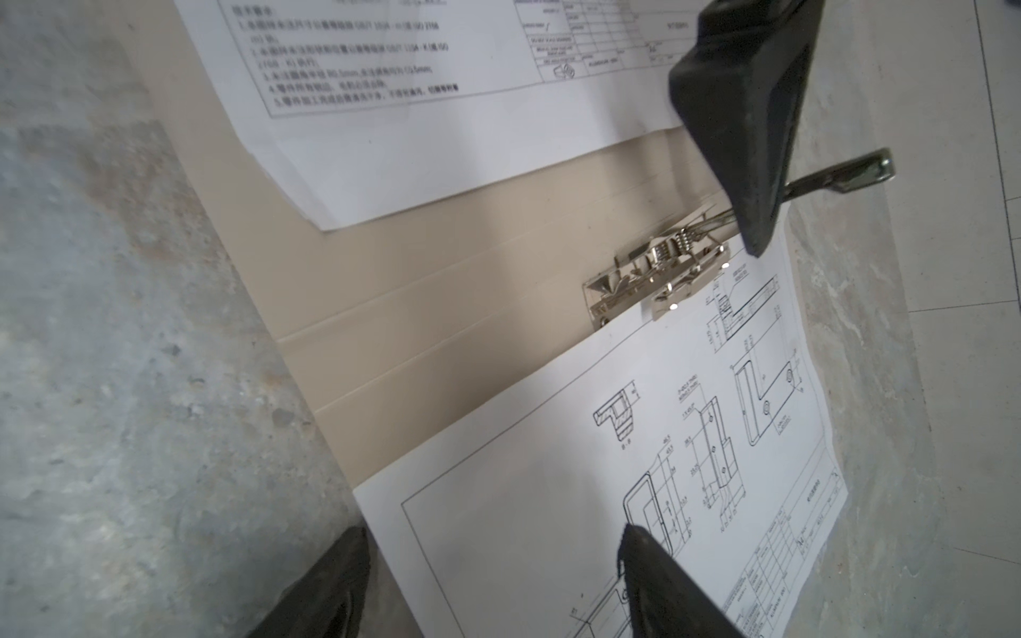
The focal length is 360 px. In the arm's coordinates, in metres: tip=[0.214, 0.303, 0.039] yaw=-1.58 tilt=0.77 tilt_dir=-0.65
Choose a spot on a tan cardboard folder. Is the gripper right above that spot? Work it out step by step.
Tan cardboard folder: pixel (416, 309)
Spot straight below the gripper: (454, 514)
Offset right in the image ≈ -0.015 m
Offset up in the image ≈ 0.061 m
Image right, in the arm's axes = (cos(yaw), sin(yaw)) = (cos(-1.58), sin(-1.58)) = (-0.009, -1.000)
Image up, in the arm's axes = (-sin(yaw), cos(yaw)) = (1.000, -0.009)
Move = offset right × image right + offset up × image up = -0.015 × (-0.009, -1.000) + 0.061 × (1.000, -0.009) = (0.061, 0.014) m
Target = tip + move = (0.214, 0.303) + (0.061, 0.014) = (0.275, 0.317) m
Distance to move = √(0.061² + 0.014²) = 0.063 m
Lined up (within 0.02 m)? 0.063 ≥ 0.02, so no
